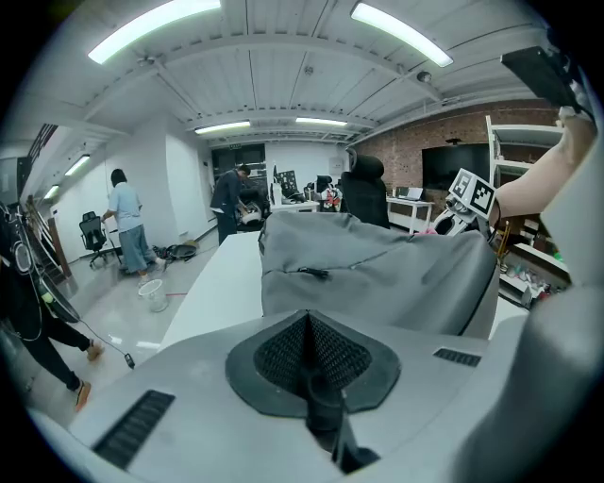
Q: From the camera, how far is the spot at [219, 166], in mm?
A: Approx. 4120 mm.
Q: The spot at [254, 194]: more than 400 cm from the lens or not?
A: No.
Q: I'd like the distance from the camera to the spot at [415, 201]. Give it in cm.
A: Approx. 227.4 cm.
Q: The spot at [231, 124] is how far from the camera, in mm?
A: Approx. 2235 mm.
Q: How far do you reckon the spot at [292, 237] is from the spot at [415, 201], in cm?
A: Approx. 299.5 cm.
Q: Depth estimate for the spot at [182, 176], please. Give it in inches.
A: Approx. 94.6 in.
